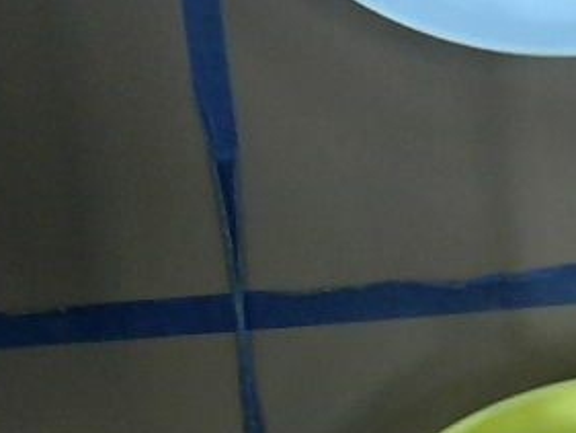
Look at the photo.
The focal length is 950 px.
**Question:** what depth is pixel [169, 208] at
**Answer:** From the viewpoint of this photo, pixel [169, 208] is 0.265 m away.

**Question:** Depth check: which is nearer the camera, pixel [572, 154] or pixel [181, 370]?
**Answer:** For pixel [572, 154] versus pixel [181, 370], closer to the camera is pixel [572, 154].

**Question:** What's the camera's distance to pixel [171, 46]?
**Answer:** Looking through the camera, pixel [171, 46] is about 0.260 m away.

